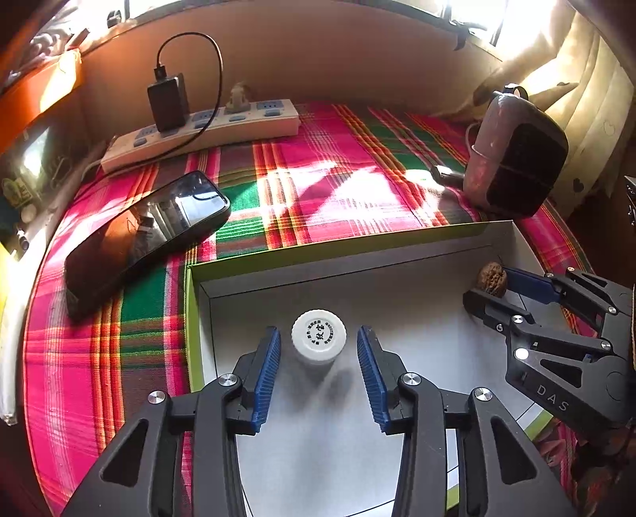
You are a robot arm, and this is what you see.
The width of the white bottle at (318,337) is 0.03 meters.
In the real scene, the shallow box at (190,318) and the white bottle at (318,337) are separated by 0.06 meters, point to point.
